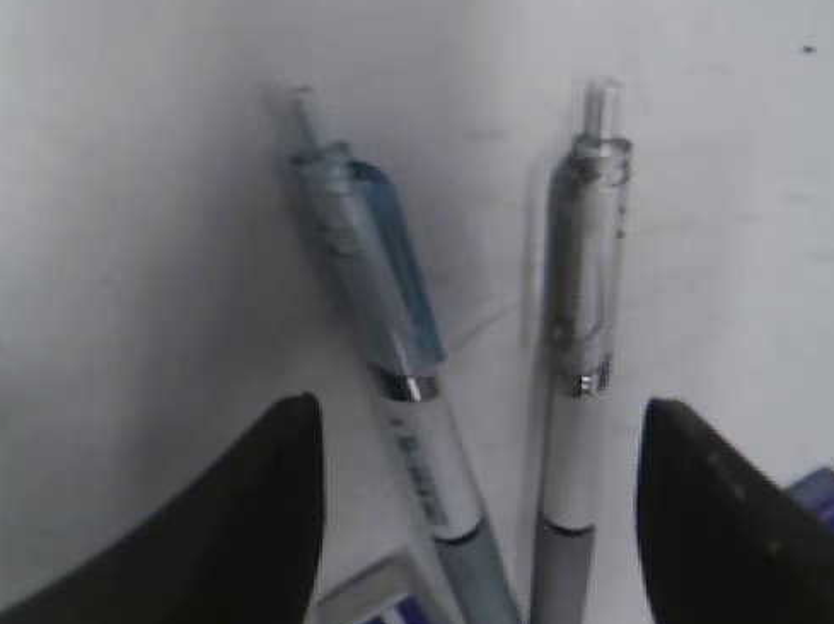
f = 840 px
If the pen @ (589,188) were knocked straight sideways toward the farther of the photo's left and right edges, which edge would it head for, right or left? Answer: Left.
Could the gripper sweep through the whole right half of the photo and hit the pen @ (589,188)? Answer: Yes.
